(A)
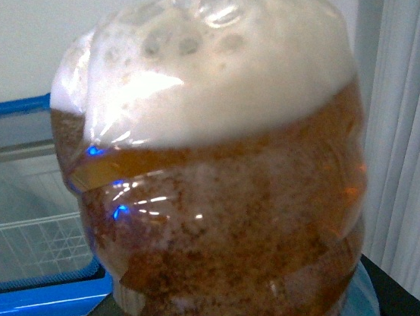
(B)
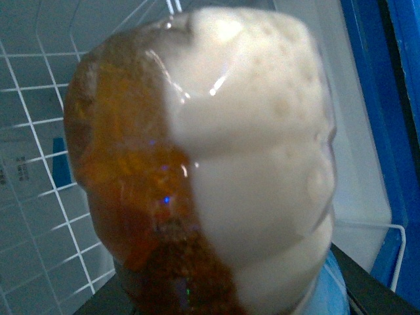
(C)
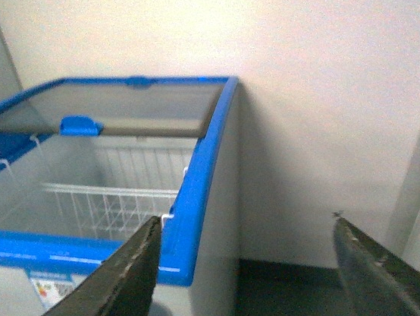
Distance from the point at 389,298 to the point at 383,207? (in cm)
roughly 81.2 centimetres
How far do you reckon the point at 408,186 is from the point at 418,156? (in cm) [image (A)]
roughly 7.0 centimetres
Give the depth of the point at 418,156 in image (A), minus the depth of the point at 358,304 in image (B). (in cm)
41.6 centimetres
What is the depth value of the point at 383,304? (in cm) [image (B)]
roughly 6.1 centimetres
